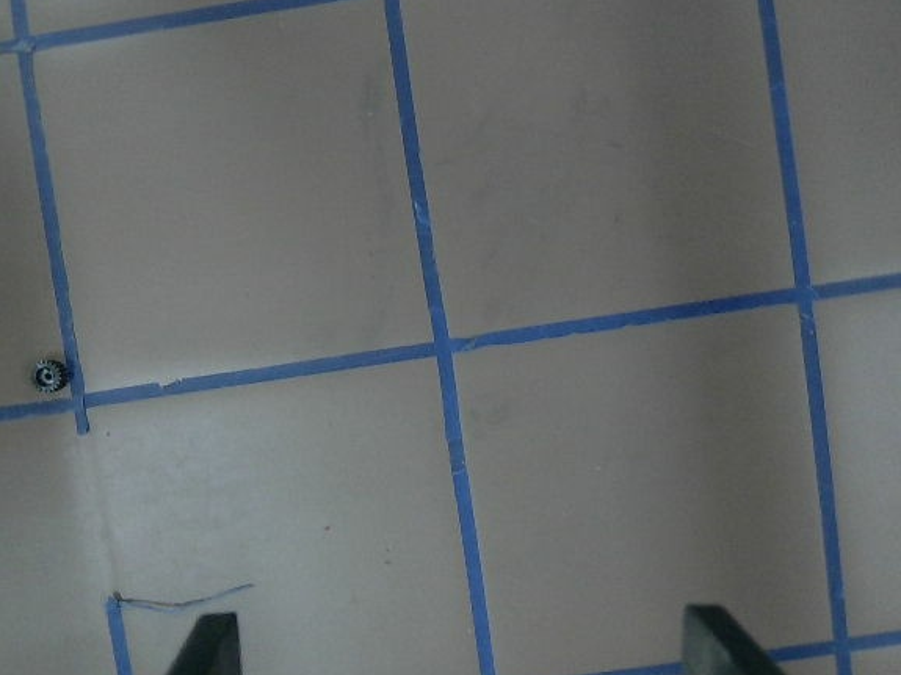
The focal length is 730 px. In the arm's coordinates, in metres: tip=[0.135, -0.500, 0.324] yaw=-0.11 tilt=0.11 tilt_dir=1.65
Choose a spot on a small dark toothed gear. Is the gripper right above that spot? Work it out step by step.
Small dark toothed gear: at (49, 378)
Going straight down, the gripper lands at: (433, 447)
Gap right in the picture ≈ -0.254 m
Gap up in the picture ≈ 0.051 m
Picture right, in the arm's axes = (cos(yaw), sin(yaw)) = (cos(-0.11), sin(-0.11)) = (0.994, -0.110)
Picture up, in the arm's axes = (-sin(yaw), cos(yaw)) = (0.110, 0.994)
Move = gap right · picture right + gap up · picture up = -0.254 · (0.994, -0.110) + 0.051 · (0.110, 0.994) = (-0.247, 0.079) m
Target = tip + move = (0.135, -0.500) + (-0.247, 0.079) = (-0.112, -0.421) m
Distance to move = √((-0.247)² + 0.079²) = 0.259 m
Lined up (within 0.02 m)? 0.259 ≥ 0.02, so no
